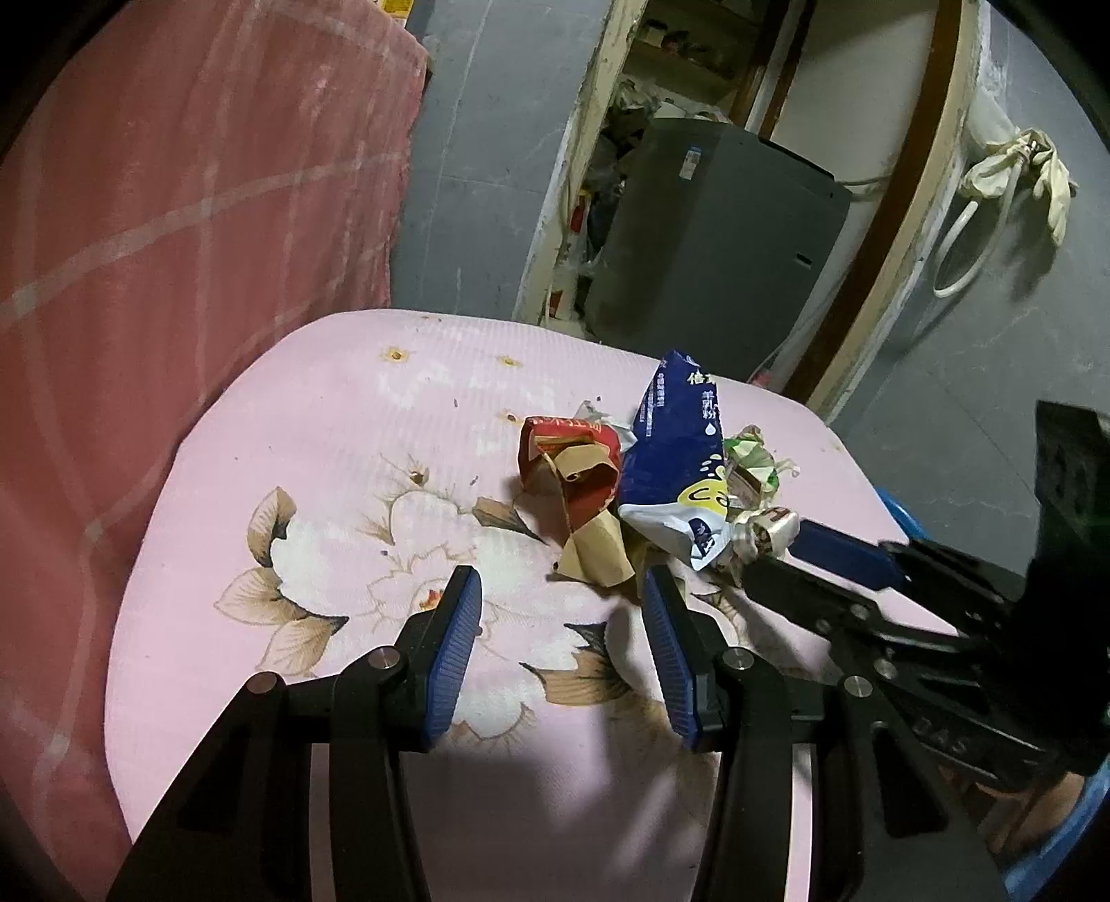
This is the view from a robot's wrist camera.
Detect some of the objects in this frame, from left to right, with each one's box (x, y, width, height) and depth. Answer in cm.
red crumpled paper packaging: [518, 417, 116, 171], 14.7 cm
gray washing machine: [585, 119, 266, 261], 90.2 cm
blue snack wrapper: [617, 350, 114, 220], 15.4 cm
green crumpled wrapper: [723, 425, 76, 86], 18.5 cm

